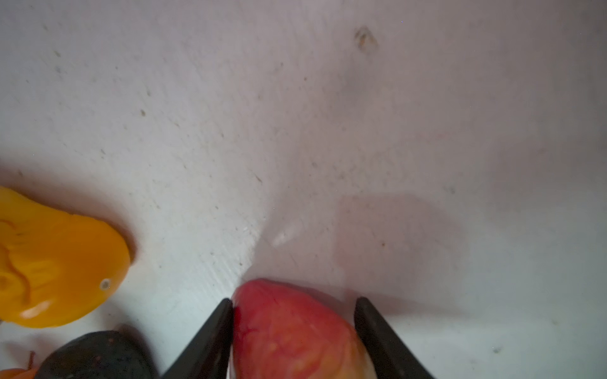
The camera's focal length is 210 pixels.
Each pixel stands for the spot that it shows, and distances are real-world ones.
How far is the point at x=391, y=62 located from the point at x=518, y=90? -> 3.6 cm
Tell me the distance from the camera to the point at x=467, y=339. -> 9.1 cm
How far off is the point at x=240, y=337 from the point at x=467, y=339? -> 9.6 cm
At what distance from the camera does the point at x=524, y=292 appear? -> 7.9 cm
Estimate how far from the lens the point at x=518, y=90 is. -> 6.0 cm
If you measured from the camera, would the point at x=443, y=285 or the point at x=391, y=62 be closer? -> the point at x=391, y=62
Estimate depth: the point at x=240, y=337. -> 8.2 cm
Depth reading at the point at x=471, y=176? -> 7.0 cm
